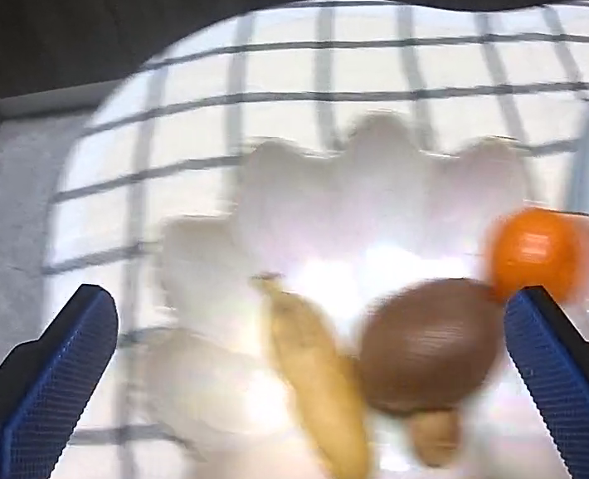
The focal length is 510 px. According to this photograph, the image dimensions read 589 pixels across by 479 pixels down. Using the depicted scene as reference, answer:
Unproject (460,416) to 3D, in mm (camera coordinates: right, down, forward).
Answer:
(73, 82, 212)

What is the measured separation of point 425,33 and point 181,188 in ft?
0.69

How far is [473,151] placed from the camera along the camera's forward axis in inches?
8.81

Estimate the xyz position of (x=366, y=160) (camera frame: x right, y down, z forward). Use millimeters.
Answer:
(34, -37, 240)

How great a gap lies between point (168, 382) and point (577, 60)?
1.123ft

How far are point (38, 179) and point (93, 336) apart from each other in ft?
3.28

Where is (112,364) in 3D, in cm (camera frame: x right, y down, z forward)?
(-9.3, 6.7, 24.7)

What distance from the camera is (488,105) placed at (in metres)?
0.31

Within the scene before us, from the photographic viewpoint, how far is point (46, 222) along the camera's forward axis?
90.8cm

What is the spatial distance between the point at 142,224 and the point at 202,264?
87 millimetres

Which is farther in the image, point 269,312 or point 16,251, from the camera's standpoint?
point 16,251

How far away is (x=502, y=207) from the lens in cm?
22.4

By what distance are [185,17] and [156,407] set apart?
31.73 inches

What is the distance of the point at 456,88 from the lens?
1.042 feet

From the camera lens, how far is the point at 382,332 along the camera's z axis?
19.1cm

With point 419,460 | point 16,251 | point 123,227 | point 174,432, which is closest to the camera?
point 174,432

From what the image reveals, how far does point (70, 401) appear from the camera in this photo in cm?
9.0

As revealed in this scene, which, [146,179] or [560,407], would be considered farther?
[146,179]

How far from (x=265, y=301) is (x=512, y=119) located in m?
0.20

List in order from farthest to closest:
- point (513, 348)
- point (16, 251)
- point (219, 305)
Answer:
point (16, 251)
point (219, 305)
point (513, 348)

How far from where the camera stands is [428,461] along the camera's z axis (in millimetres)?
194

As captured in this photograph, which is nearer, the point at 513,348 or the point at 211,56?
the point at 513,348

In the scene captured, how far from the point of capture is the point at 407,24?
14.03 inches
